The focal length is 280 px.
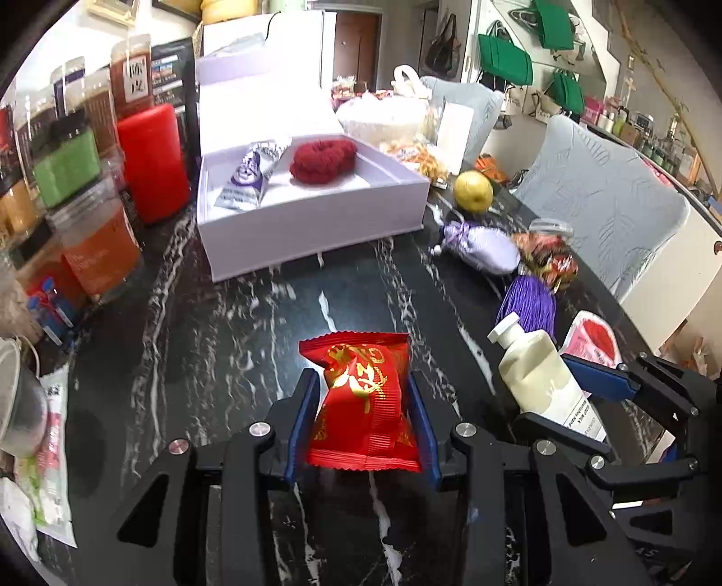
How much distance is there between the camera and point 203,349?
0.567 ft

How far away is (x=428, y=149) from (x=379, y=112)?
0.098m

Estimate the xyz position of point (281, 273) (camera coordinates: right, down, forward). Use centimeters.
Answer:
(-6.6, -2.7, 22.9)

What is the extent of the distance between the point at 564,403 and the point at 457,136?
1.458 ft

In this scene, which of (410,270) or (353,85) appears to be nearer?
(410,270)

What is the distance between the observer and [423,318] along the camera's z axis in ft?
0.676

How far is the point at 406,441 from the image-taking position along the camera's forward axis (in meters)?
0.097

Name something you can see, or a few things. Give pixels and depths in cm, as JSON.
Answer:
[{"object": "black white-veined marble tabletop", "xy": [217, 325], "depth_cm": 18.8}, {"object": "open lilac cardboard box", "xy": [316, 226], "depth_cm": 23.2}, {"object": "red snack packet", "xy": [363, 397], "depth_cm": 9.2}]

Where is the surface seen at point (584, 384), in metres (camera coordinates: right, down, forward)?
(0.134, 0.047, 0.120)

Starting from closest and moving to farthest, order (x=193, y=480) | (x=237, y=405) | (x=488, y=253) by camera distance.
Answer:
(x=193, y=480), (x=237, y=405), (x=488, y=253)

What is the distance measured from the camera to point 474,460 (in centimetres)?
6.3

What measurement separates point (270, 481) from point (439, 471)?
48 mm

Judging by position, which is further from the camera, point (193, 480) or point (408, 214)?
point (408, 214)

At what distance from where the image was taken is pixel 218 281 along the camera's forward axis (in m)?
0.219

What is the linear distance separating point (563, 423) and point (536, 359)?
0.038 m

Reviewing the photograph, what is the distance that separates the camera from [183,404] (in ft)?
0.471

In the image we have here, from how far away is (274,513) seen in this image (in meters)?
0.109

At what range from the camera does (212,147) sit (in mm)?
309
